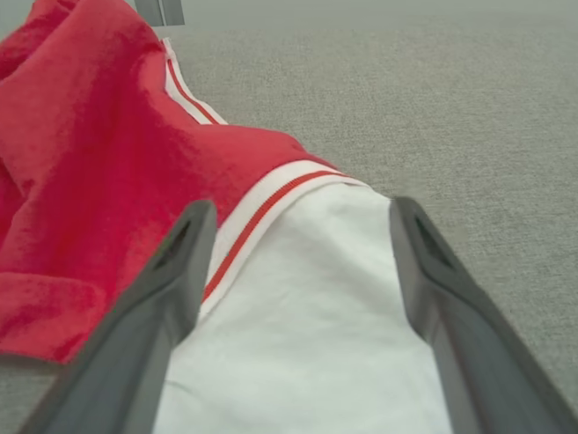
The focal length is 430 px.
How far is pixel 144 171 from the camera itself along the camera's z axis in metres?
0.196

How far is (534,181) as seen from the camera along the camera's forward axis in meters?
0.237

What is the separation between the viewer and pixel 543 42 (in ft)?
1.237

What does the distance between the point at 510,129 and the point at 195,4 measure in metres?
0.593

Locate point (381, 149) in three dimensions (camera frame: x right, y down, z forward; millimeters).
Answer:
(55, -40, 255)

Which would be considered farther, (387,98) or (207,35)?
(207,35)

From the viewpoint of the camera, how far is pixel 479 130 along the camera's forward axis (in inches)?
10.60

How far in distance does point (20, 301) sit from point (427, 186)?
193 mm

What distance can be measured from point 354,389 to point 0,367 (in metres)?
0.136

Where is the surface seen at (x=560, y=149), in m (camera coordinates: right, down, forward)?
(0.164, -0.041, 0.258)

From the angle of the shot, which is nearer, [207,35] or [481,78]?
[481,78]

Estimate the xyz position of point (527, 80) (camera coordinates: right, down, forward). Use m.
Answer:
(0.180, -0.103, 0.319)

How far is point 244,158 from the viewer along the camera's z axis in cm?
18.0

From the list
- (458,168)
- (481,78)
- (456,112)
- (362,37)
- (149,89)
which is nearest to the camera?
(149,89)

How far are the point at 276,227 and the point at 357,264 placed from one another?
3.4cm

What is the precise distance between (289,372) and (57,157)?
123 millimetres

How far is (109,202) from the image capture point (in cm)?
19.1

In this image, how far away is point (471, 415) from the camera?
0.214ft

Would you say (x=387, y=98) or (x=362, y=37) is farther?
(x=362, y=37)

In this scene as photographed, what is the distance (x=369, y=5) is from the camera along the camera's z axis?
0.697 meters

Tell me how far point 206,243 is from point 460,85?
275 millimetres

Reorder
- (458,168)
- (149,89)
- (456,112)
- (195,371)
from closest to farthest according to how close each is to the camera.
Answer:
(195,371) → (149,89) → (458,168) → (456,112)

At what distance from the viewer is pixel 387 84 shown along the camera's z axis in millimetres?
310
